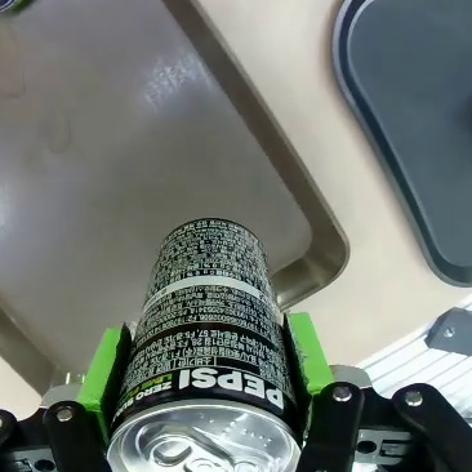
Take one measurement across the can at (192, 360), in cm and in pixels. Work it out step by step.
Real span ≈ 4.4 cm
Edges: (130, 362), (286, 357)
Apparent span = √((286 - 130)² + (362 - 357)²) = 156 px
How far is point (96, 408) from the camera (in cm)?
10.7
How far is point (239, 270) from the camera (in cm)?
15.3
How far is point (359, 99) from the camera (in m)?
0.30
